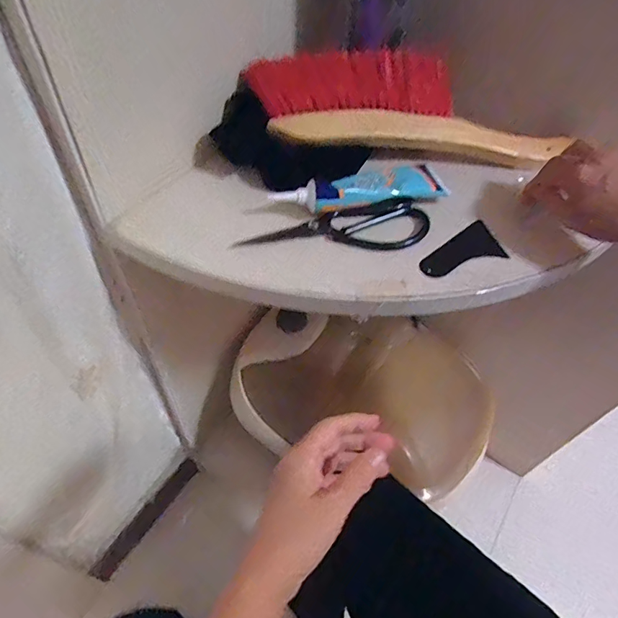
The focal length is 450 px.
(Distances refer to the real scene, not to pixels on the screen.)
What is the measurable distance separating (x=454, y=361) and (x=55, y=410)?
0.632 metres

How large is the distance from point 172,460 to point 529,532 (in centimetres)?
70.5

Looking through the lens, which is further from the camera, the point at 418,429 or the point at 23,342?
the point at 418,429

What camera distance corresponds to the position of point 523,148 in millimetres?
504

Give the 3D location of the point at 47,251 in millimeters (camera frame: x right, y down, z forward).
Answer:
(-236, -52, 407)

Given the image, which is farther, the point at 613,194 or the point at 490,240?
the point at 490,240

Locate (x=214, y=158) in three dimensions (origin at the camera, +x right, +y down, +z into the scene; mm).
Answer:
(-101, -161, 483)

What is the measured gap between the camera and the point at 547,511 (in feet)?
2.759

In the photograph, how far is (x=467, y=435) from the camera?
83.2 centimetres

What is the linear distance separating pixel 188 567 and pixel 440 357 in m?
0.668

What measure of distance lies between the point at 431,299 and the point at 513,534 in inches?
29.33

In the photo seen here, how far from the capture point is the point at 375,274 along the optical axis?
0.412 metres

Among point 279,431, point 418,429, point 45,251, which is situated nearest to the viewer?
point 45,251

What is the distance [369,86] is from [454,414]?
59.4cm

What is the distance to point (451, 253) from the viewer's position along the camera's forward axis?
1.405 feet

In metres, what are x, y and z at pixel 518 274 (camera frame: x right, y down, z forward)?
(0.195, -0.033, 0.420)

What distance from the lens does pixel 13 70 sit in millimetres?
320

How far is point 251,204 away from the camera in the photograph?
1.510 ft

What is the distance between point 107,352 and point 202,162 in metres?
0.254

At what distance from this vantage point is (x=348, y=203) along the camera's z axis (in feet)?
1.423

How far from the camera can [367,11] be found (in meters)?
0.472

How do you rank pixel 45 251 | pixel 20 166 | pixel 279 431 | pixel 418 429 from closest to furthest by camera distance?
pixel 20 166 < pixel 45 251 < pixel 279 431 < pixel 418 429

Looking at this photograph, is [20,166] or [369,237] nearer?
[20,166]
